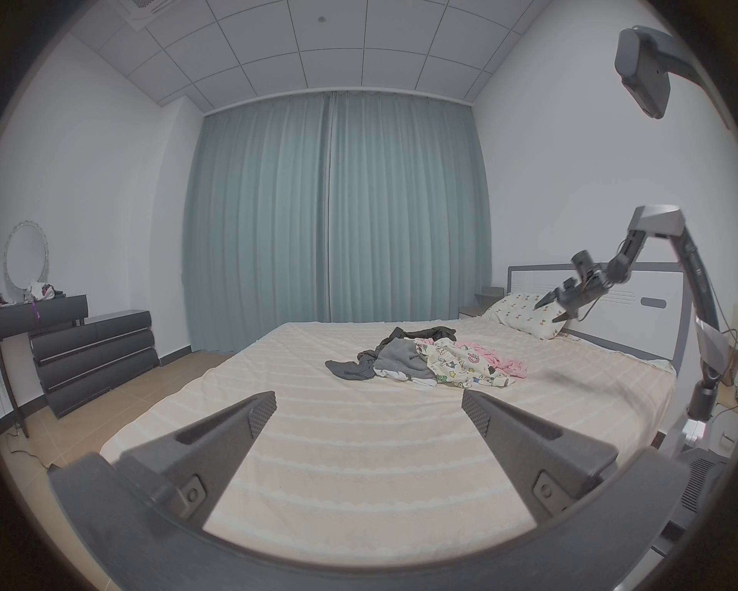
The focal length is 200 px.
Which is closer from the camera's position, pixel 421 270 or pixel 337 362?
pixel 337 362

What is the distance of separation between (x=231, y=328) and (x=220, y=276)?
21.00 inches

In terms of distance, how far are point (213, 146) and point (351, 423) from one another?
2892mm

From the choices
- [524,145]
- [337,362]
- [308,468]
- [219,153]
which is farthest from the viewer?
[219,153]

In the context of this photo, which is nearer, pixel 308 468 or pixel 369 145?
pixel 308 468

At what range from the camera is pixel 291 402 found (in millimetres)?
513

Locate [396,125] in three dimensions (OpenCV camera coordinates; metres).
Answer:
(0.307, -1.792, 1.698)

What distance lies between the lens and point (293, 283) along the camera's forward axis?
5.870 feet

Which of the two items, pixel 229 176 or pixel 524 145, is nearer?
pixel 524 145

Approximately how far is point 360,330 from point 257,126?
240.9 centimetres

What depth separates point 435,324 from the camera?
140.7cm

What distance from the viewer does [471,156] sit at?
1.772 metres

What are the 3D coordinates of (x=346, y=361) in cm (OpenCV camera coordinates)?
(-8.6, 27.5, 79.7)

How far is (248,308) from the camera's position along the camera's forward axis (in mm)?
1786

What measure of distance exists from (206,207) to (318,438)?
2.386 meters

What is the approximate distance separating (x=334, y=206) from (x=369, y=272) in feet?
2.311

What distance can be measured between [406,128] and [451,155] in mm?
562

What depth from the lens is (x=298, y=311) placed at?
5.941ft

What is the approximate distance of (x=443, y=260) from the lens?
1.855 m

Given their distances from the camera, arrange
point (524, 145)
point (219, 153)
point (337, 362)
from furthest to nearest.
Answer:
1. point (219, 153)
2. point (524, 145)
3. point (337, 362)

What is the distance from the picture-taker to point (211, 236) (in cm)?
168.2

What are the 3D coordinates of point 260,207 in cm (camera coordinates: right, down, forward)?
(-103.6, -84.4, 169.8)

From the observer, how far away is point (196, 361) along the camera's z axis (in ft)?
5.163
